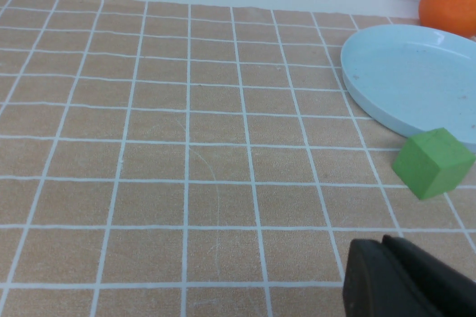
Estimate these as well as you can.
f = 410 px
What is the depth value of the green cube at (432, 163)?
26.6 cm from the camera.
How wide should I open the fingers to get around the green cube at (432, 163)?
I'd say 4.9 cm.
